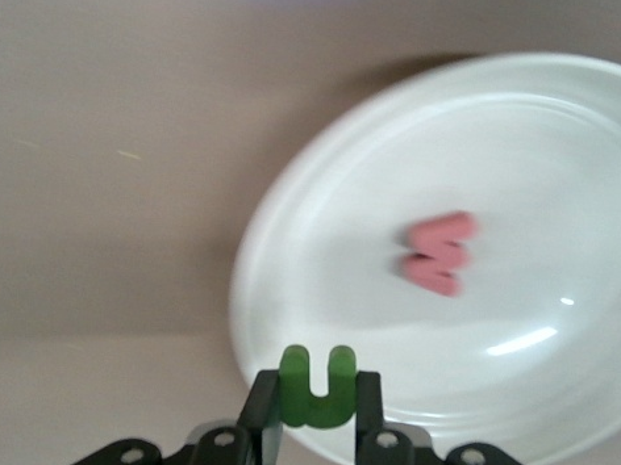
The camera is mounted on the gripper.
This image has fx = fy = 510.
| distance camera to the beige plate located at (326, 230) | 19.5 centimetres |
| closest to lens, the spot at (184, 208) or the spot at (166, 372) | the spot at (184, 208) |
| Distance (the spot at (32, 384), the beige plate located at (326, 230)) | 15.3 centimetres |
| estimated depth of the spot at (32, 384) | 23.8 centimetres |
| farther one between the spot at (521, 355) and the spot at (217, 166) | the spot at (521, 355) |
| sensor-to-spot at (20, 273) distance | 21.1 centimetres |
